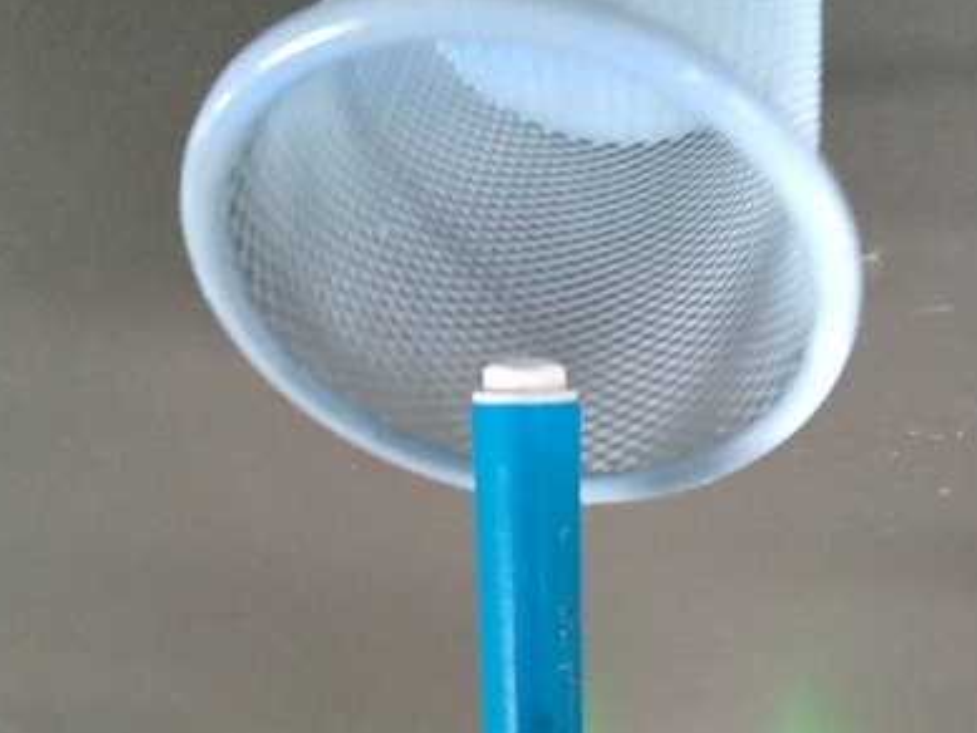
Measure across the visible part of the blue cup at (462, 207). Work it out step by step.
True size: about 7.8 cm
Edge pixels: (182, 207), (845, 207)
Size in pixels = 845 - 182 = 663 px
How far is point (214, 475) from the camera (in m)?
0.361
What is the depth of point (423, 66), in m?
0.180
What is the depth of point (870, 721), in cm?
46.8
